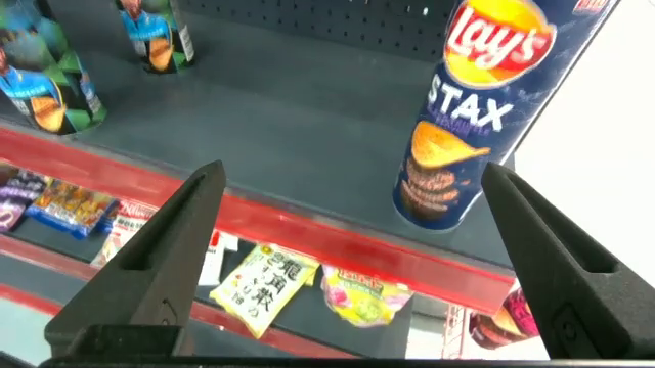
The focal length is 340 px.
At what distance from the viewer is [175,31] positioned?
0.37 metres

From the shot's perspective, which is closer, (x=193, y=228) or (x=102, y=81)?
(x=193, y=228)

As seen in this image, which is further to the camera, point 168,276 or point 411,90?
point 411,90

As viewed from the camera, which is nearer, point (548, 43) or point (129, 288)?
point (129, 288)

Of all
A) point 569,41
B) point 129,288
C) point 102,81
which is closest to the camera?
point 129,288

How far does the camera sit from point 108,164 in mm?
316

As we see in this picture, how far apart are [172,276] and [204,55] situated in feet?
1.39

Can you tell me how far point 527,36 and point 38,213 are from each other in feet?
3.03

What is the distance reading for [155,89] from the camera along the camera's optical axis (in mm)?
389

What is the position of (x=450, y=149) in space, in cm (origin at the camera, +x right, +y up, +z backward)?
(7.8, 2.2, -20.8)

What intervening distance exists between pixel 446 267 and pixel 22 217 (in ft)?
2.92

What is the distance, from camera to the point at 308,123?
365mm

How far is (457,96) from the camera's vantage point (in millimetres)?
183

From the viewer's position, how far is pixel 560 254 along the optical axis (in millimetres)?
80

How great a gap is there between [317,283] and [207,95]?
0.44m

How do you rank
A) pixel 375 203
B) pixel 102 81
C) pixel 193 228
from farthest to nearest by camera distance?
pixel 102 81
pixel 375 203
pixel 193 228

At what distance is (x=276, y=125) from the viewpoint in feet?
1.18

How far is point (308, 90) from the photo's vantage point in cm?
40.3

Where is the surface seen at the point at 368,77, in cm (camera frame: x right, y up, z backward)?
(5.5, 13.7, -42.8)

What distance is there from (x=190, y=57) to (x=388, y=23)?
0.845 feet

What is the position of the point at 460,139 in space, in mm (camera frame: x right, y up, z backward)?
(80, 27, -200)

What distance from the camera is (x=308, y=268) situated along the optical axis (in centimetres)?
67.7

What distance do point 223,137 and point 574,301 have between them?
32.1cm
